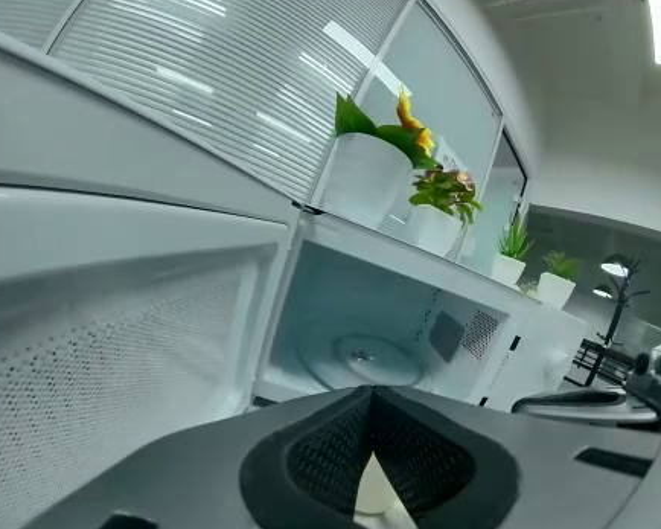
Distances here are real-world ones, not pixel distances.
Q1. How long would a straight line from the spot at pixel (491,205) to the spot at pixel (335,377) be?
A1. 192 centimeters

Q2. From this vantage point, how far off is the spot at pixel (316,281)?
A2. 50 centimeters

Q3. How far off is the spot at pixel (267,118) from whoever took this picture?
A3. 72 centimeters

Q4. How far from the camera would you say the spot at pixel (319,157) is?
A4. 83 centimeters

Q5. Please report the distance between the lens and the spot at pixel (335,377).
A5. 31 centimeters

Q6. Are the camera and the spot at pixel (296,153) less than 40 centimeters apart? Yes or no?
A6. No

